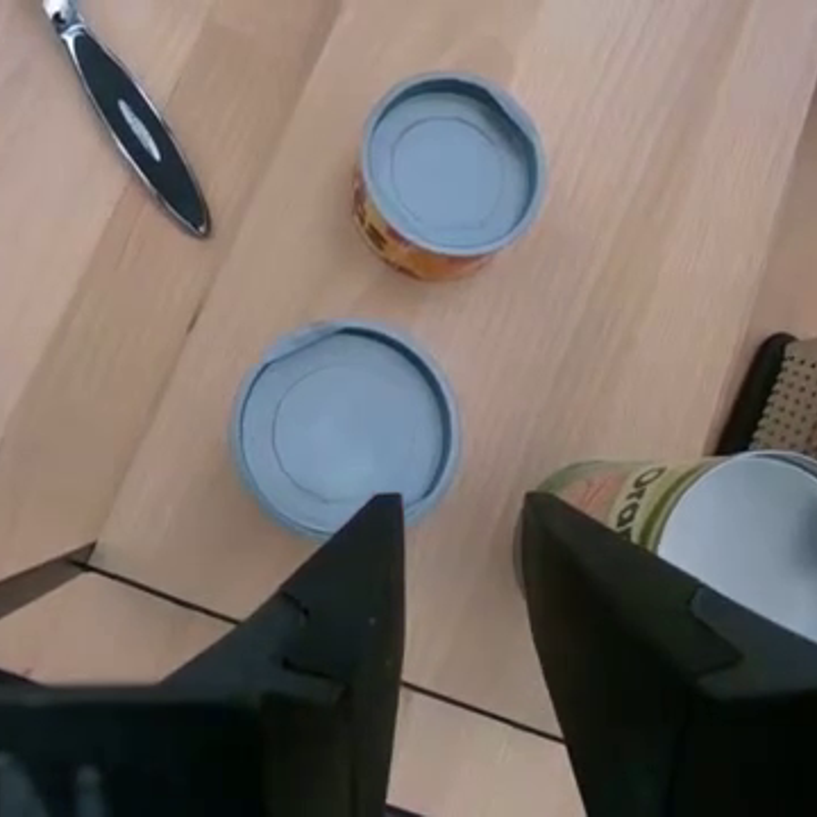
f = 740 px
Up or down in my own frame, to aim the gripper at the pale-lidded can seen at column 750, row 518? Down.
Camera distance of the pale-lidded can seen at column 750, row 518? ~183 millimetres.
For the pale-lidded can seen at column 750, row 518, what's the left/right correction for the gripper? 77 millimetres to the right.
